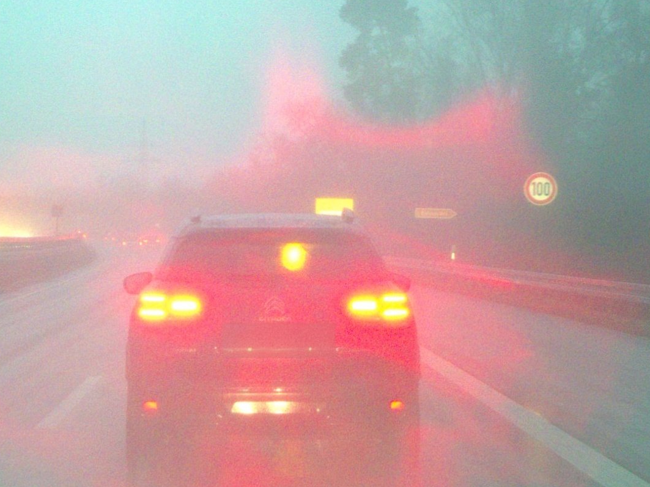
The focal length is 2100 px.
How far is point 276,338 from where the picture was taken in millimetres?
11478

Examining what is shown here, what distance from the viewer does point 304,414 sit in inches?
452

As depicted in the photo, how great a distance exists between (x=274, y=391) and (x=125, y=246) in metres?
1.14

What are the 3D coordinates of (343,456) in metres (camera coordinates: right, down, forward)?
(0.10, 1.16, 11.46)

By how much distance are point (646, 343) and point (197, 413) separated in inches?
1458

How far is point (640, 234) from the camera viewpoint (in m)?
47.8

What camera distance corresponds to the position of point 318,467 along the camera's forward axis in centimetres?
1147

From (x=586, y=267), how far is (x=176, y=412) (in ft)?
121

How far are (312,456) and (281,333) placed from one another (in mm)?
686

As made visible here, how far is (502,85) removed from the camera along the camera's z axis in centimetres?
4808

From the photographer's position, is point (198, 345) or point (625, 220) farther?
point (625, 220)

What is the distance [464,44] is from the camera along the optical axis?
4803cm

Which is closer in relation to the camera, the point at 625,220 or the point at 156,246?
the point at 156,246

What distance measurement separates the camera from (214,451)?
37.7ft

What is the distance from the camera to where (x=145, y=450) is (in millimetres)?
11474

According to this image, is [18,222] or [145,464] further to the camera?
[18,222]

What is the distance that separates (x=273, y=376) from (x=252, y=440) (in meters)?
0.38

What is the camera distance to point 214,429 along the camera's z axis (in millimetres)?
11454

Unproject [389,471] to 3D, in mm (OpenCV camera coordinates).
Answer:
(355, 1251, 11578)

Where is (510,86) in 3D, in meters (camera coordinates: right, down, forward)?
(4.23, -3.57, 47.98)

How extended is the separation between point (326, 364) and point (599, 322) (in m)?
36.7
